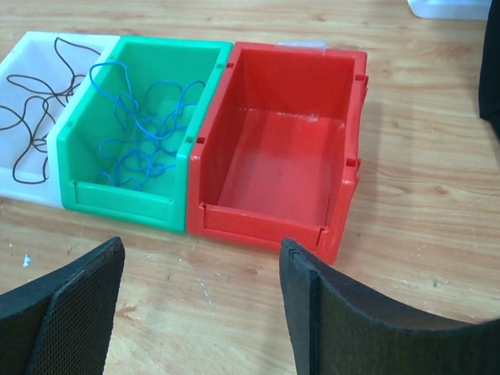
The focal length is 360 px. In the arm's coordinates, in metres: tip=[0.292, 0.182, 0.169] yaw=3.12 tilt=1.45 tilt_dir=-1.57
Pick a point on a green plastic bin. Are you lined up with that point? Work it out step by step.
Green plastic bin: pixel (184, 61)
Where the gripper would land if lowered vertically: (238, 337)
Offset right in the image ≈ -0.041 m
Offset up in the image ≈ 0.252 m
Image right, in the arm's axes = (cos(yaw), sin(yaw)) = (cos(3.12), sin(3.12)) = (-1.000, 0.022)
Image up, in the arm's axes = (-sin(yaw), cos(yaw)) = (-0.022, -1.000)
Move = offset right · image right + offset up · image up = -0.041 · (-1.000, 0.022) + 0.252 · (-0.022, -1.000) = (0.035, -0.253) m
Goal = tip + move = (0.292, 0.182) + (0.035, -0.253) = (0.327, -0.071) m
Length of the move = √(0.035² + (-0.253)²) = 0.255 m
Lined up (within 0.02 m)? 0.255 ≥ 0.02, so no
